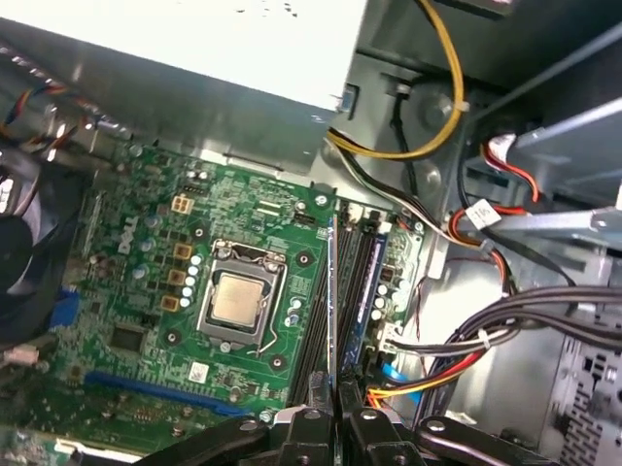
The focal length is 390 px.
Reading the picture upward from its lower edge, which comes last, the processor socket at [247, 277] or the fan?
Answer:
the fan
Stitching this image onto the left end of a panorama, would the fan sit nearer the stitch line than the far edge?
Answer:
no
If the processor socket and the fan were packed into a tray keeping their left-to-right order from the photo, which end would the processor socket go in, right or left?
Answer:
right
